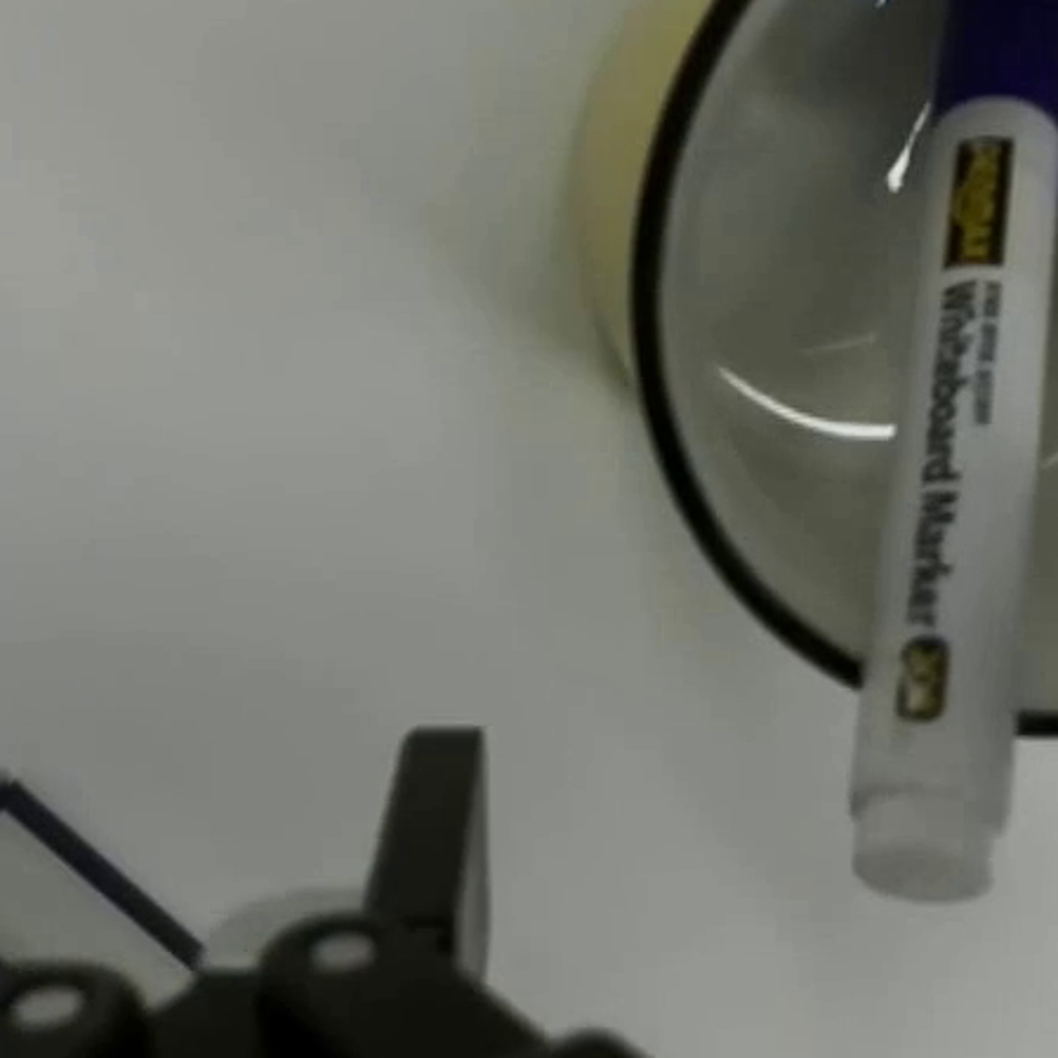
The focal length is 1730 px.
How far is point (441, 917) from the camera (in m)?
0.127
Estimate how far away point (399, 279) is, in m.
0.244
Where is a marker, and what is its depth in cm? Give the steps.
Pixel: (1000, 142)
Opposite edges: (907, 393), (1038, 408)
Size in the image = sqrt((1038 - 907)^2 + (408 - 393)^2) = 132 px
Real size ≈ 1.3 cm
Distance from the camera = focal length * real size / size in the image = 1730 * 1.3 / 132 = 17.0 cm
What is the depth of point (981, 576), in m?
0.165
